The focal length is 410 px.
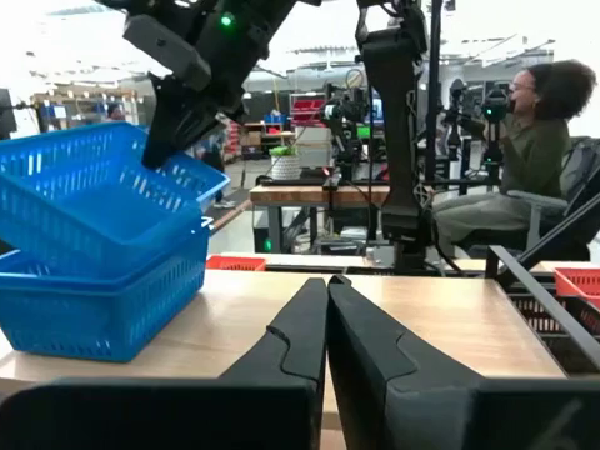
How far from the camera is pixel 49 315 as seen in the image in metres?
0.250

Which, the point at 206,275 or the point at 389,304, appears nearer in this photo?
the point at 389,304

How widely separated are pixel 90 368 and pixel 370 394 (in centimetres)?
25.1

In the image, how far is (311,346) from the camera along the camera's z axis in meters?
0.067

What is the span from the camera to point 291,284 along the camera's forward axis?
370 millimetres

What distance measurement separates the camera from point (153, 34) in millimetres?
288

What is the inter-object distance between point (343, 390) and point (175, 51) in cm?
28.3

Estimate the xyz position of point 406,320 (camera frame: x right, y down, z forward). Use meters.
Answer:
(0.080, 0.072, 0.303)

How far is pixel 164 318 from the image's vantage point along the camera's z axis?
0.977 feet

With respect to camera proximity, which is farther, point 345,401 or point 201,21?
point 201,21

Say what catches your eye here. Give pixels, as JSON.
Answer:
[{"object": "person", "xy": [535, 138]}]

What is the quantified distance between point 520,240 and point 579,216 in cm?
110.0

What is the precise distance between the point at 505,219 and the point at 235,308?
154.9 centimetres

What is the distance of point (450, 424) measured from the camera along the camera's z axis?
0.042 meters

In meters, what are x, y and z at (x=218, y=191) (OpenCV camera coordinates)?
(-0.068, -0.027, 0.334)

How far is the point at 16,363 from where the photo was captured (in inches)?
10.41

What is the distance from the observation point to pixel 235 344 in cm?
27.8

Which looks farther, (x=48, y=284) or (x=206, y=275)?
(x=206, y=275)
